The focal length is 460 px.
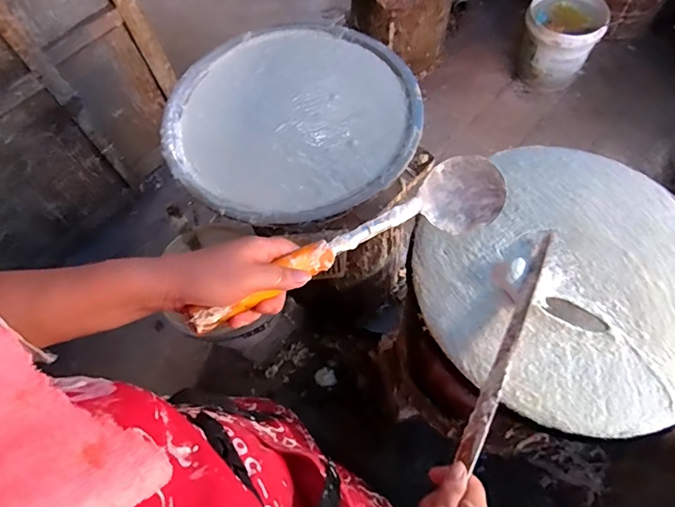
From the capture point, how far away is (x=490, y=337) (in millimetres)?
527

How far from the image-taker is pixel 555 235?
57.2 centimetres

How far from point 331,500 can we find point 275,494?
2.55 inches

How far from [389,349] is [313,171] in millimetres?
420

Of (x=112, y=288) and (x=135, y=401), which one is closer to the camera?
(x=135, y=401)

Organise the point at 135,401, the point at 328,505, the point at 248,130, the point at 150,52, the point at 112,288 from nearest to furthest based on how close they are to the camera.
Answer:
1. the point at 135,401
2. the point at 112,288
3. the point at 328,505
4. the point at 248,130
5. the point at 150,52

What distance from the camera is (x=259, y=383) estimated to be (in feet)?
4.637

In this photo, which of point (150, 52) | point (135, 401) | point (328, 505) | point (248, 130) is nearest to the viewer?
point (135, 401)

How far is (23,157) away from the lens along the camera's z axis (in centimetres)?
132.1

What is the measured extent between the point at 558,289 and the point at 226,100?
0.758 metres

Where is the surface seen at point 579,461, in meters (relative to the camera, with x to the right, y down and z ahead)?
(0.424, 0.363, 0.805)

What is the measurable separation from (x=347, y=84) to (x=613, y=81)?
5.524 ft

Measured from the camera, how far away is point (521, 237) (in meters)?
0.582

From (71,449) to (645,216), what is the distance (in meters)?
0.666

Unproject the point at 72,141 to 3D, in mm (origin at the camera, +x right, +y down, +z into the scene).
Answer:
(-813, -344, 1415)

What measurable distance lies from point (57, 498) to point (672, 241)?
0.674 m

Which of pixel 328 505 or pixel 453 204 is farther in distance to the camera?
pixel 453 204

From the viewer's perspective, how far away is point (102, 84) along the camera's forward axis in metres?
1.457

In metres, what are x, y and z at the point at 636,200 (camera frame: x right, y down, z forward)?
(0.398, -0.070, 0.613)

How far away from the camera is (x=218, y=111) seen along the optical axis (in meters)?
0.975

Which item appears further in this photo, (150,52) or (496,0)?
(496,0)

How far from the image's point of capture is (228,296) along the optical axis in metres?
0.372

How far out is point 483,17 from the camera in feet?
6.927
